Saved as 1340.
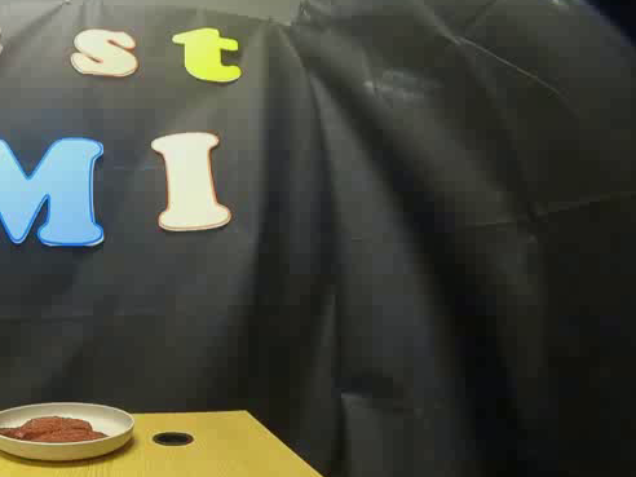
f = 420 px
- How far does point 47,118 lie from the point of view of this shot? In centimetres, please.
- Maybe 85.4 centimetres.
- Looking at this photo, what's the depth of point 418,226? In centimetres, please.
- Somewhere near 87.8 centimetres.
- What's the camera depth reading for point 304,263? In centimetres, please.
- Looks like 97.2 centimetres.
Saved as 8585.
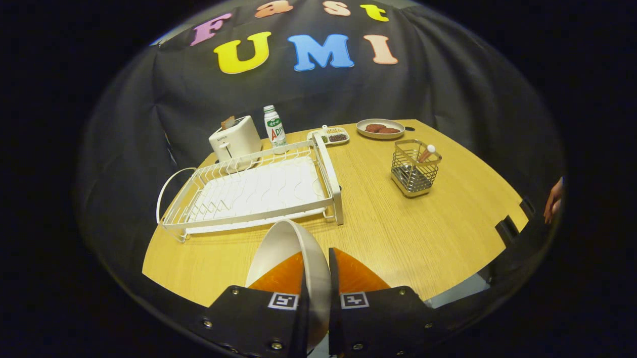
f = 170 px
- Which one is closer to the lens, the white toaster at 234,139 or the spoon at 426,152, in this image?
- The spoon, by the look of it.
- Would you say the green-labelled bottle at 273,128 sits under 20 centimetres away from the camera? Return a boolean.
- false
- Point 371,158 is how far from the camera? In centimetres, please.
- It's roughly 50.2 centimetres from the lens.
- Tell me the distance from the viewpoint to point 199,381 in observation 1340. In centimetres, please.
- Depth: 79.5 centimetres.
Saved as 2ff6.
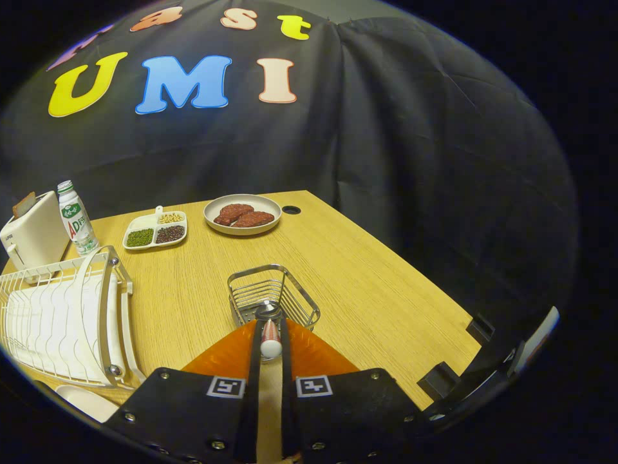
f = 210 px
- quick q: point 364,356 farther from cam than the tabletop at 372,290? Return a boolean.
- false
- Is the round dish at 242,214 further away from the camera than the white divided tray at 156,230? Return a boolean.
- true
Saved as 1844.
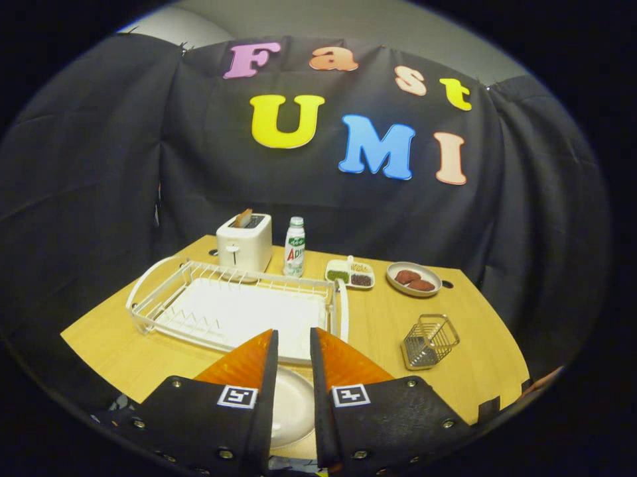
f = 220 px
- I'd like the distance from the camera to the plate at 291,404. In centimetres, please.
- Approximately 23.1 centimetres.
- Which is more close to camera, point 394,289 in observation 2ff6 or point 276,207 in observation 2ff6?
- Should be point 394,289 in observation 2ff6.
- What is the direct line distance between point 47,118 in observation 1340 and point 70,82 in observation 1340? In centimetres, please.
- Best guess: 15.3 centimetres.
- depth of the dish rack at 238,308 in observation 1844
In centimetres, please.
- Somewhere near 46.2 centimetres.
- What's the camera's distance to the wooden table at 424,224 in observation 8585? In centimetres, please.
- 24.3 centimetres.
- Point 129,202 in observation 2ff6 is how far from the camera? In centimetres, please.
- About 56.1 centimetres.
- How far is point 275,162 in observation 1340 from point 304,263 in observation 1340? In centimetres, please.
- approx 29.7 centimetres
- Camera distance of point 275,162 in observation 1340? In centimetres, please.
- Roughly 105.0 centimetres from the viewpoint.
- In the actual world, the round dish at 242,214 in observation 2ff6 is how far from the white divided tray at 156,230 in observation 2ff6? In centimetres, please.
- It comes to 23.4 centimetres.
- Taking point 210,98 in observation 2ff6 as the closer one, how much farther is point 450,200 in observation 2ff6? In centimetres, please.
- My estimate is 11.7 centimetres.
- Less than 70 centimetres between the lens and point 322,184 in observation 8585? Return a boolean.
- true
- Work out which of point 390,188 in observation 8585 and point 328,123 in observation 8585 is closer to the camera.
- Closer: point 390,188 in observation 8585
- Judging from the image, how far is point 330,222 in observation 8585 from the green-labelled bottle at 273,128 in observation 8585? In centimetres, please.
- Somewhere around 38.3 centimetres.
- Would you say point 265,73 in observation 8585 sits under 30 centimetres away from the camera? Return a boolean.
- false
